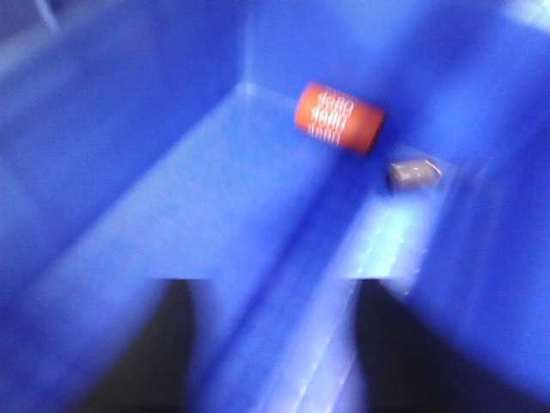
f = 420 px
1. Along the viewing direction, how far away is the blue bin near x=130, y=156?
13.2 in
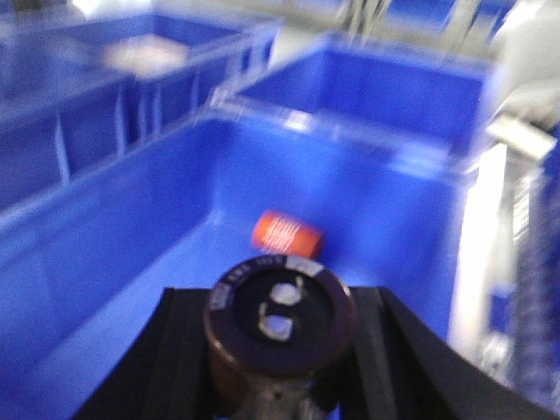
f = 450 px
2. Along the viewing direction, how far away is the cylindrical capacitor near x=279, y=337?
3.4 in
